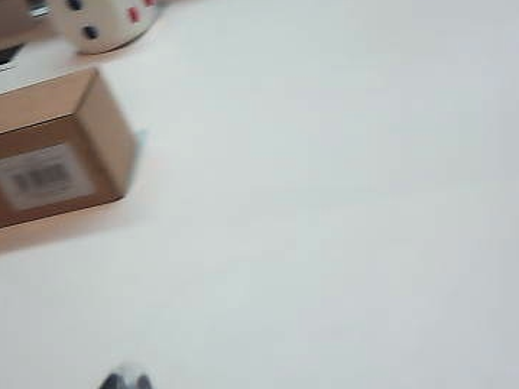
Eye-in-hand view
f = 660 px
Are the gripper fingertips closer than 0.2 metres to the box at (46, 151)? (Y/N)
N

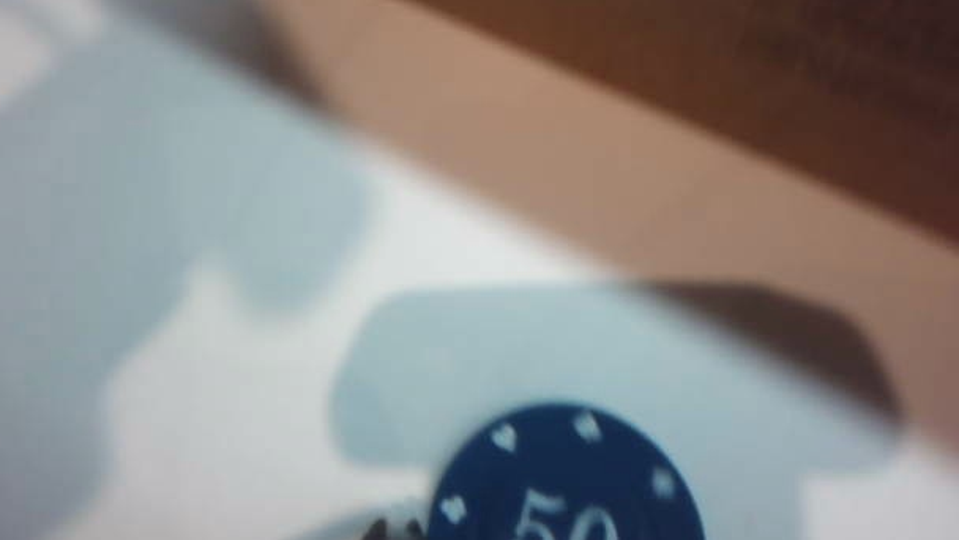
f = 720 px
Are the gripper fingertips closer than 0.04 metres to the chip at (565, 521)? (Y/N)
Y

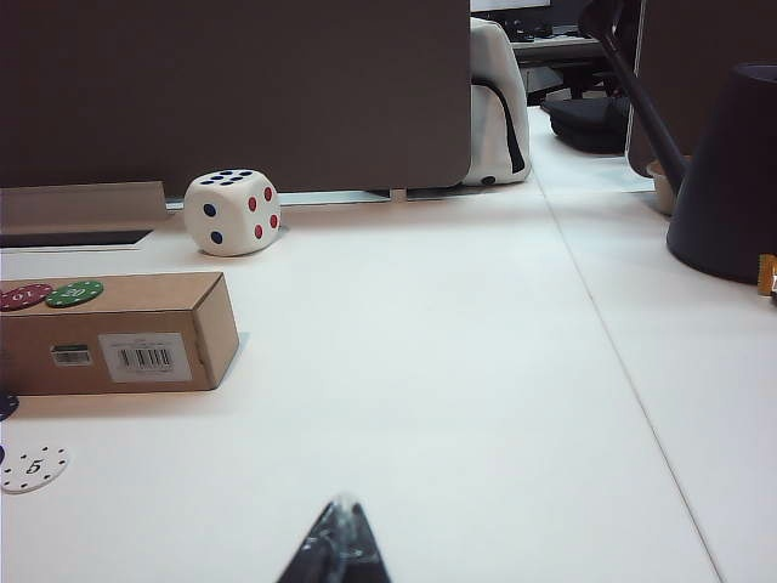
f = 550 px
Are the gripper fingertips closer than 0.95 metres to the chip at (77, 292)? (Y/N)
Y

